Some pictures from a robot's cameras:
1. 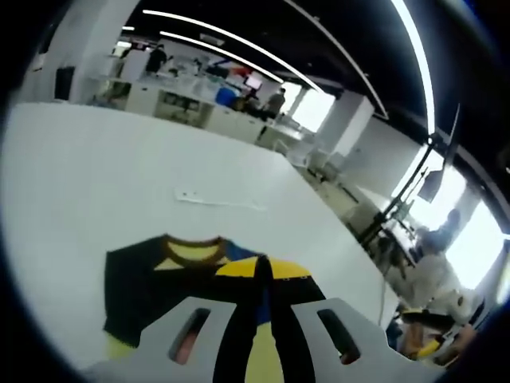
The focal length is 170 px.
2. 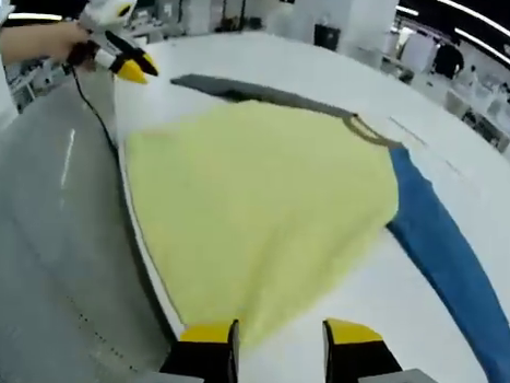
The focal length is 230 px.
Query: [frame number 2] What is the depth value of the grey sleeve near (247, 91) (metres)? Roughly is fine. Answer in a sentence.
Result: I'd say 0.5 m.
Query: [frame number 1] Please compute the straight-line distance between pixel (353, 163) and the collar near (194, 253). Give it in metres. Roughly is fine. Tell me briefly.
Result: Straight line: 5.4 m.
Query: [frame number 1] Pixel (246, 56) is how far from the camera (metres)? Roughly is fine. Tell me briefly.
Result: 5.5 m.
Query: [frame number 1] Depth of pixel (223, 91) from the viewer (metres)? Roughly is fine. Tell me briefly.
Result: 2.0 m.
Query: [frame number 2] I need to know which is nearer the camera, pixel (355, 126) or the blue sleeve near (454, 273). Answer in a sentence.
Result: It looks like the blue sleeve near (454, 273) is nearer.
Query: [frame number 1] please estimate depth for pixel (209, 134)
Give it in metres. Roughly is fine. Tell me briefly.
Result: Roughly 0.9 m from the viewpoint.
